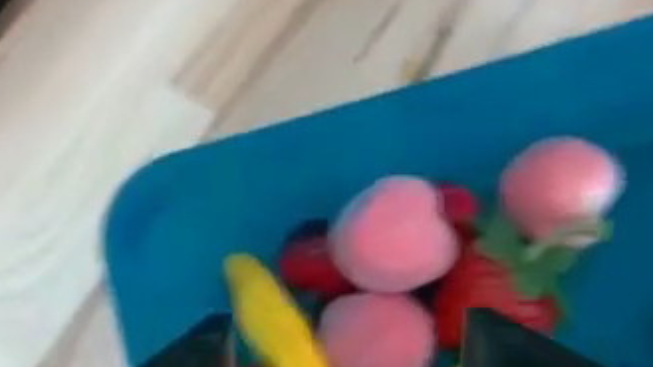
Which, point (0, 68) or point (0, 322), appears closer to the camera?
point (0, 322)

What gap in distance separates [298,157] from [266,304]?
0.045 m

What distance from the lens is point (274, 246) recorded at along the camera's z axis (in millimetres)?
191

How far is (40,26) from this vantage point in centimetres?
23.5

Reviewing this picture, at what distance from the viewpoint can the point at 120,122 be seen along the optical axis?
0.220m

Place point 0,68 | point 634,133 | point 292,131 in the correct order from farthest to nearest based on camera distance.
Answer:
point 0,68 → point 634,133 → point 292,131

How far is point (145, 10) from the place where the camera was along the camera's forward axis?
23.7cm

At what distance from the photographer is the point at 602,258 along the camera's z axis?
0.659ft

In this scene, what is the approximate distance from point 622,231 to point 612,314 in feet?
0.088

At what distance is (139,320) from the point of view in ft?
0.441

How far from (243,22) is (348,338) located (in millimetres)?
125

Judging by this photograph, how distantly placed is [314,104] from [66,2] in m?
0.102

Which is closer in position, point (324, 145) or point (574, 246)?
point (324, 145)

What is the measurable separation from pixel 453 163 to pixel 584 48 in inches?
1.81

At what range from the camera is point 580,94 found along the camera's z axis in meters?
0.170

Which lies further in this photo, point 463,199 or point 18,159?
point 18,159

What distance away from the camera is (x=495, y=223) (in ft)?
0.594

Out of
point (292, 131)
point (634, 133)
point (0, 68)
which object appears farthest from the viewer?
point (0, 68)

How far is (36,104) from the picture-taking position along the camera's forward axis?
223mm

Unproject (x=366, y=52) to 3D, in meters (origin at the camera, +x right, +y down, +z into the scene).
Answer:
(0.013, -0.046, 0.230)

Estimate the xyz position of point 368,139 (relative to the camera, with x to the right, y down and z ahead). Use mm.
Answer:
(10, -10, 154)

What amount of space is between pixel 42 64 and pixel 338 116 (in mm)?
139

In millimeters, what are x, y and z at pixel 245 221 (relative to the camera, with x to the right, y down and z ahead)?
(-22, 10, 171)
